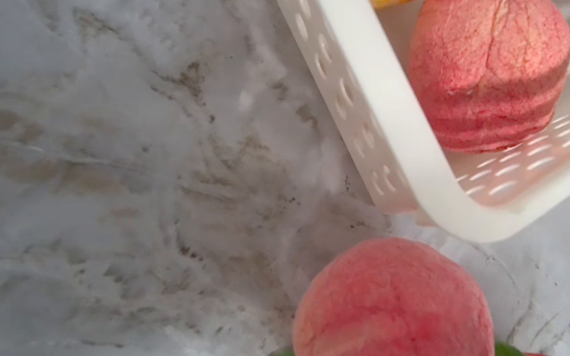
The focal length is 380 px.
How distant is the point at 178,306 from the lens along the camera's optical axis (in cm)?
15.1

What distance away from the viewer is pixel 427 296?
3.72 inches

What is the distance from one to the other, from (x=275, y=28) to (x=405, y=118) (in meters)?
0.102

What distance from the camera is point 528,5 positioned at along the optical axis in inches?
4.42

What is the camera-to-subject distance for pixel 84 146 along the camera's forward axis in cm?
15.7

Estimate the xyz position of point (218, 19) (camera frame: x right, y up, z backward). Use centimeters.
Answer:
(-2.3, 5.8, -16.5)

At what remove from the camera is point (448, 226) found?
0.251ft

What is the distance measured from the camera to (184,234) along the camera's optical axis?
0.507ft

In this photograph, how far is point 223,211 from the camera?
0.156 m

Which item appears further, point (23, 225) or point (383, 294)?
point (23, 225)

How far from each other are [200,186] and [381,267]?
79 mm

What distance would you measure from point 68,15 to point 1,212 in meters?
0.067

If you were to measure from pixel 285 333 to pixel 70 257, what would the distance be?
0.077 metres

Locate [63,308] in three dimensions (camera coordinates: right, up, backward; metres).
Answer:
(-0.071, -0.041, -0.150)

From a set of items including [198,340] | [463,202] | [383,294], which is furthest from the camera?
[198,340]

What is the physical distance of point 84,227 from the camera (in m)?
0.153

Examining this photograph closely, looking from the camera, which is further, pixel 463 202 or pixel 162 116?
pixel 162 116

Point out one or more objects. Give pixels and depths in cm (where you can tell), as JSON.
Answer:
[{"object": "basket", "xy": [362, 114]}, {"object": "worktop", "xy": [48, 138], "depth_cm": 15.7}]
